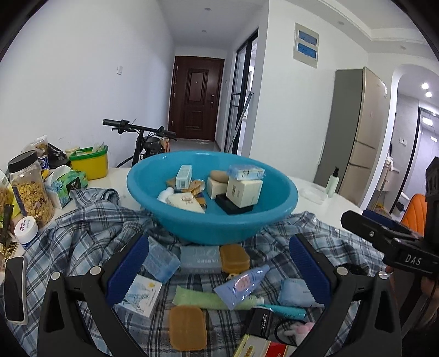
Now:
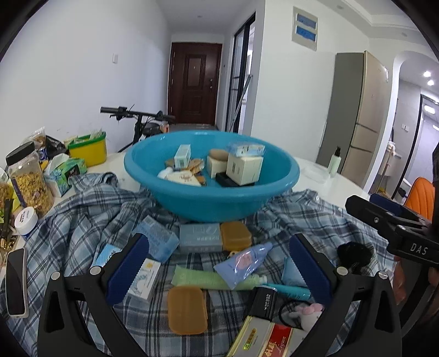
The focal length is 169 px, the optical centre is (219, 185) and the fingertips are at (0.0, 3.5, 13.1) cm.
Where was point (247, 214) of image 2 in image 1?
[246, 237]
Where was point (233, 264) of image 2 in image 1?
[232, 285]
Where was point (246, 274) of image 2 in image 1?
[244, 295]
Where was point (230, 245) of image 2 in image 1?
[229, 267]
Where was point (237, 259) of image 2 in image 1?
[235, 281]
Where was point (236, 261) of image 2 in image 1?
[235, 283]
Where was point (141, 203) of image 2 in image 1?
[143, 223]
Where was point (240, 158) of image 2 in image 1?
[240, 181]
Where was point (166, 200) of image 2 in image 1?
[167, 222]
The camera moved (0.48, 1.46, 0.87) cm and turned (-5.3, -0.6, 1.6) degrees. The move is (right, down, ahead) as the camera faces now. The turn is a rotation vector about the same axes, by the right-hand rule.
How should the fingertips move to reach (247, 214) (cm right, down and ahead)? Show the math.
In image 1: (246, 237)
Lens distortion: small
With the camera's turn undone = (246, 237) rotated by (5.3, 0.6, -1.6) degrees = (248, 220)
Parallax in y = 220 - 214 = 6 px, too small to triangulate
Depth ≈ 27.9 cm
Right of the camera ≈ 4.8 cm
Down from the camera ≈ 4.9 cm
Offset = (right, down, depth) - fingertips = (4.8, 4.9, 27.9) - (0.0, 3.5, 13.1) = (4.8, 1.4, 14.8) cm
Between the fingers? no
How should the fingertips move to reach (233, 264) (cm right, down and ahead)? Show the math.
In image 1: (232, 285)
Lens distortion: too large to triangulate
Depth ≈ 18.5 cm
Right of the camera ≈ 1.8 cm
Down from the camera ≈ 9.4 cm
Offset = (right, down, depth) - fingertips = (1.8, 9.4, 18.5) - (0.0, 3.5, 13.1) = (1.8, 5.9, 5.4) cm
Between the fingers? no
